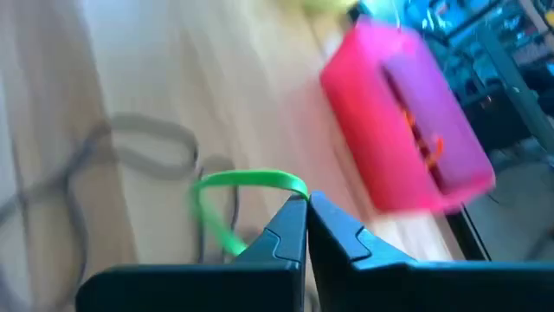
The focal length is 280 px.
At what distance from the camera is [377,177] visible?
0.258 meters

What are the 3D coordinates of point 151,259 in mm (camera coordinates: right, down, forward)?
(-72, 57, 153)

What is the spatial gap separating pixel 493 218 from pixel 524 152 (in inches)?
26.79

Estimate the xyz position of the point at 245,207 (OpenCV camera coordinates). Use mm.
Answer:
(-26, 36, 197)

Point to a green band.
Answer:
(227, 201)

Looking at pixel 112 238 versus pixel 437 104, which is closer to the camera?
pixel 112 238

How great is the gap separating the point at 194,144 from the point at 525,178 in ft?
13.142

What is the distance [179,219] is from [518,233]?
321.5 centimetres

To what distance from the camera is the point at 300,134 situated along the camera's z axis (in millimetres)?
254

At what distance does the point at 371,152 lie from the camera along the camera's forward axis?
0.850 feet

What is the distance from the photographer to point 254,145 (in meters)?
0.222

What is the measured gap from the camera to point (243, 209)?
19.5 centimetres

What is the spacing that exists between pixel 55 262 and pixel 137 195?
47 millimetres

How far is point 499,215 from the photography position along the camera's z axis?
2399mm

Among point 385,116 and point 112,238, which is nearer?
point 112,238

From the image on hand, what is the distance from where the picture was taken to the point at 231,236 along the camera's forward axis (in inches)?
7.21

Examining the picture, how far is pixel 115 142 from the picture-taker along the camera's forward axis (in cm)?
16.7

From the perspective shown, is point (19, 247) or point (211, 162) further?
point (211, 162)
